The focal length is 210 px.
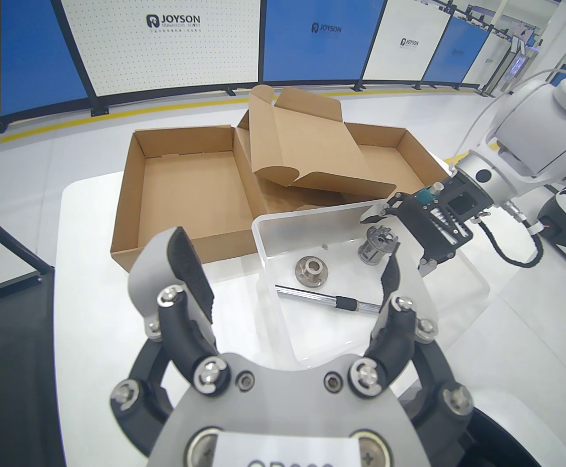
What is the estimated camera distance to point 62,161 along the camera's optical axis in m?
1.280

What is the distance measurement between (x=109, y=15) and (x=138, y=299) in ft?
6.800

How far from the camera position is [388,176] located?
0.567 metres

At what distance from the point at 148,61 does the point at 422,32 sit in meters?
2.945

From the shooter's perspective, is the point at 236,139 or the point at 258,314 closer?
the point at 258,314

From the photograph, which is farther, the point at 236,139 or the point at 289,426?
the point at 236,139

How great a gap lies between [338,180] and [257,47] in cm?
206.8

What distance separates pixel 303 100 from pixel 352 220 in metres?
0.367

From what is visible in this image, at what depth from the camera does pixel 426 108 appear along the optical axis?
2592 mm

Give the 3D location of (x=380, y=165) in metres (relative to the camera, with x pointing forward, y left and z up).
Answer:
(0.592, -0.280, 0.195)

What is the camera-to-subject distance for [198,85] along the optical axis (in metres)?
1.790

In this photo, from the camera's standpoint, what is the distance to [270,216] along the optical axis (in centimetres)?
30.4

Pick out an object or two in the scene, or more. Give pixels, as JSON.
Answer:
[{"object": "clear plastic tray", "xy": [271, 265]}]

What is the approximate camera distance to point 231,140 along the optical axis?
526 mm

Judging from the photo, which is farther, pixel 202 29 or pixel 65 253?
pixel 202 29

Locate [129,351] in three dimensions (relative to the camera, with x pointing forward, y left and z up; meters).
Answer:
(0.274, 0.205, -0.158)

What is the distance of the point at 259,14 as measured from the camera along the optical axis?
60.30 inches

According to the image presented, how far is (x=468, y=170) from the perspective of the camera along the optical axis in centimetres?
23.3
